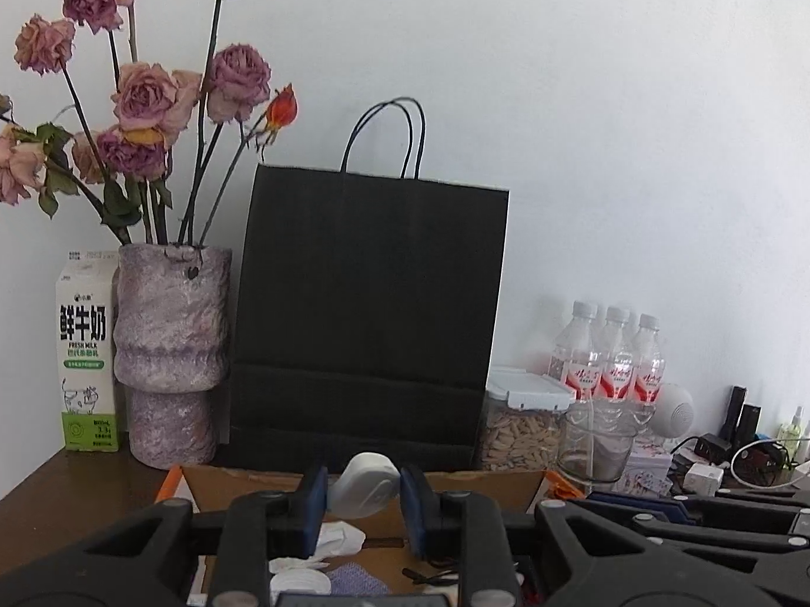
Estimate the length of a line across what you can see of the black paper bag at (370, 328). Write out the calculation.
True span ≈ 25.5 cm
Edge pixels: (236, 311), (491, 344)
Span in pixels = sqrt((491 - 236)^2 + (344 - 311)^2) = 257 px
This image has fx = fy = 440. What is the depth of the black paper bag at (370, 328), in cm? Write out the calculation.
Distance = focal length * true span / span in pixels = 440 * 25.5 / 257 = 43.7 cm
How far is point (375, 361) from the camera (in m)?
0.437
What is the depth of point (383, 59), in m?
0.462
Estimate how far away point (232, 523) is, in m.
0.084
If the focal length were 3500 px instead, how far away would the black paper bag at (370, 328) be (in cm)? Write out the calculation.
Distance = focal length * true span / span in pixels = 3500 * 25.5 / 257 = 347.3 cm
